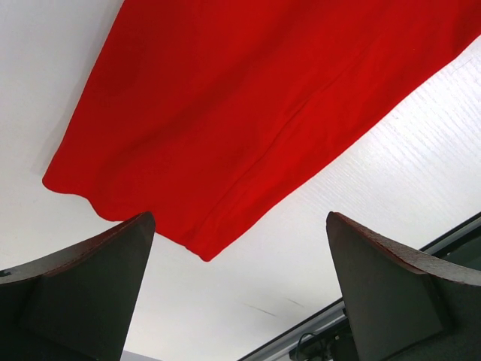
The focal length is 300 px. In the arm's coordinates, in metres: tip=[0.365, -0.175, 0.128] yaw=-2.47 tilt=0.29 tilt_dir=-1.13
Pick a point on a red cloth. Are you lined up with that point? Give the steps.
Red cloth: pixel (216, 103)
Spot straight below the gripper: (231, 129)
Error right in the image ≈ -0.011 m
Error up in the image ≈ 0.022 m
Image right, in the arm's axes = (cos(yaw), sin(yaw)) = (cos(-2.47), sin(-2.47)) = (-0.783, -0.622)
Image up, in the arm's axes = (-sin(yaw), cos(yaw)) = (0.622, -0.783)
Move = error right · image right + error up · image up = -0.011 · (-0.783, -0.622) + 0.022 · (0.622, -0.783) = (0.022, -0.010) m
New position = tip + move = (0.365, -0.175) + (0.022, -0.010) = (0.387, -0.185) m
Distance to move = √(0.022² + (-0.010)²) = 0.024 m
Lined up (within 0.02 m)? 0.024 ≥ 0.02, so no
